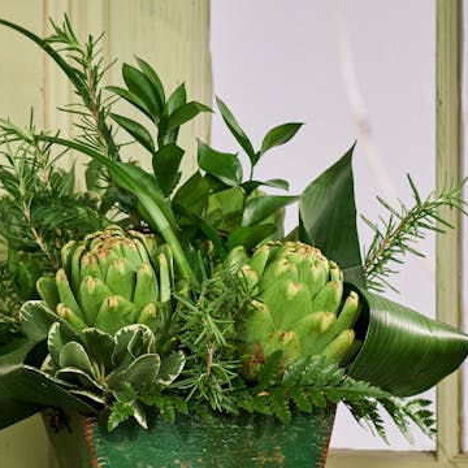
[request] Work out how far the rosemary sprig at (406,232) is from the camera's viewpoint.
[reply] ~126.0 cm
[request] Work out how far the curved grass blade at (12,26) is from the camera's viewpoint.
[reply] ~120.9 cm
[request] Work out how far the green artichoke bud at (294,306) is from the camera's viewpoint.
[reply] ~112.9 cm
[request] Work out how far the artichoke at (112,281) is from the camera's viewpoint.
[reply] ~111.2 cm
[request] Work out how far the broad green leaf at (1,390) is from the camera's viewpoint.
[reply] ~112.8 cm
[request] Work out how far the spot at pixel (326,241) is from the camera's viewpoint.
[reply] ~125.1 cm
